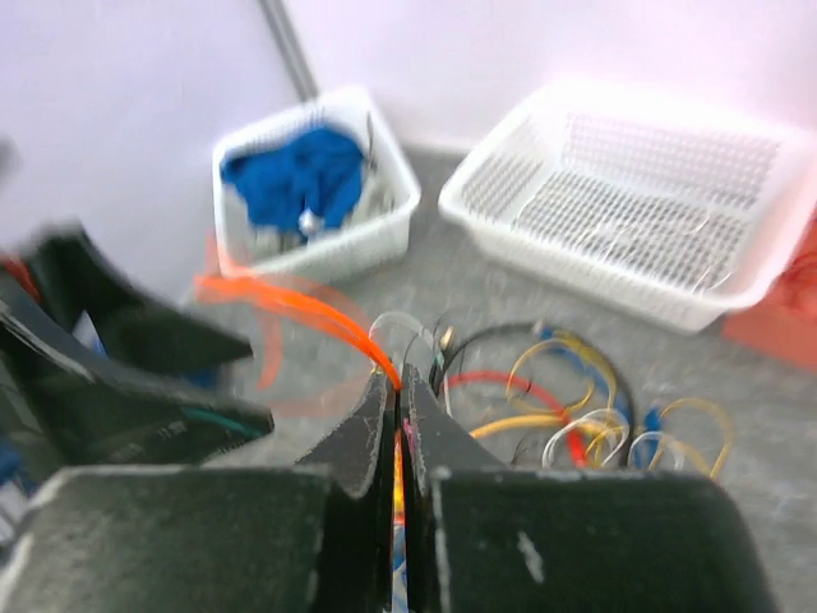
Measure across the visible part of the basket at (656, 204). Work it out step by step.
Actual size ≈ 35.5 cm
Edge pixels: (487, 137), (792, 250)
Size in pixels = √((792 − 487)² + (250 − 137)²) = 325 px
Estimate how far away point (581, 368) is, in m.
0.530
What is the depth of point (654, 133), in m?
0.614
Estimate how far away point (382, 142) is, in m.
0.714
